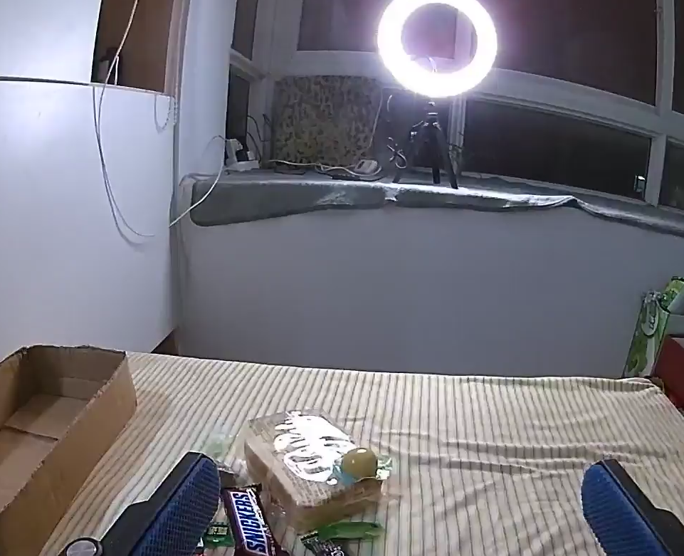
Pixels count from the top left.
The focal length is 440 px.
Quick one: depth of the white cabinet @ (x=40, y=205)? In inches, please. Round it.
about 19 in

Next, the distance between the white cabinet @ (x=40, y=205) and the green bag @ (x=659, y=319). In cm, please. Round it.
about 117 cm

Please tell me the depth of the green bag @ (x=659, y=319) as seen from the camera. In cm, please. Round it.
about 80 cm

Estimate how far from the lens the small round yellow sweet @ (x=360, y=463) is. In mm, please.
about 294 mm

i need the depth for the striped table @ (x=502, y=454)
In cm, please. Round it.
about 36 cm

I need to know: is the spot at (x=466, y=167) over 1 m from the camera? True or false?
true

